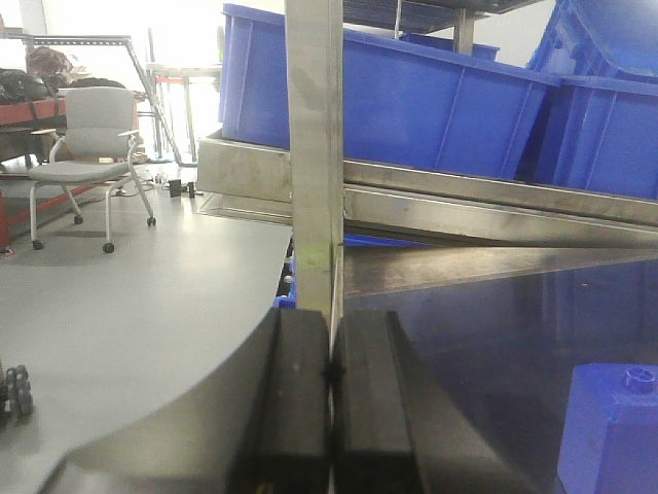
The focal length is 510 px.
Input: What's the depth to the spot at pixel (358, 119) in cm?
Output: Approximately 70 cm.
Input: Compare the depth of the spot at pixel (169, 245) and the spot at pixel (242, 306); which is closer to the camera?
Output: That would be the spot at pixel (242, 306).
Input: In three-dimensional space, how far apart are the spot at pixel (595, 407) and the spot at pixel (598, 46) in cm?
Output: About 59 cm, straight-line.
Input: what is distance between the spot at pixel (358, 119) and the spot at pixel (30, 245)
I need it in cm.
Output: Looks like 230 cm.
Input: Between the spot at pixel (595, 407) and the spot at pixel (30, 245), which is nearer the lens?
Output: That would be the spot at pixel (595, 407).
Input: How far off is the spot at pixel (598, 46) from whoever took this picture in cm?
Output: It's 67 cm away.
Input: Less than 200 cm from the camera: is that where the spot at pixel (491, 98) is? (Y/N)
Output: Y.
